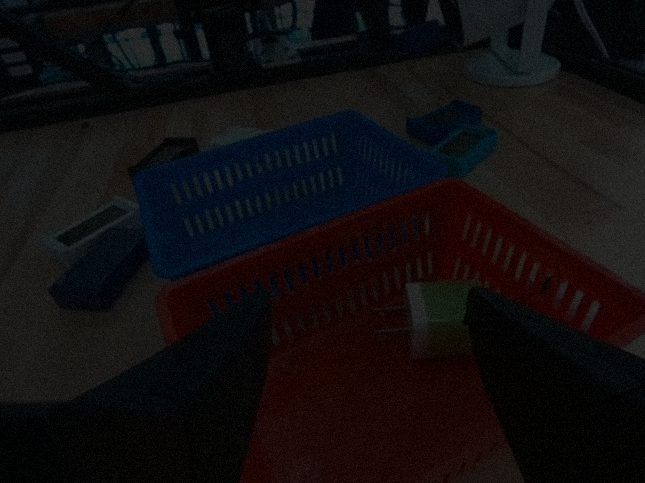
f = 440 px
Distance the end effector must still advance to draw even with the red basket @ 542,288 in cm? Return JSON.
{"value_cm": 7.5}
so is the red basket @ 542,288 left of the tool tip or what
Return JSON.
{"value": false}
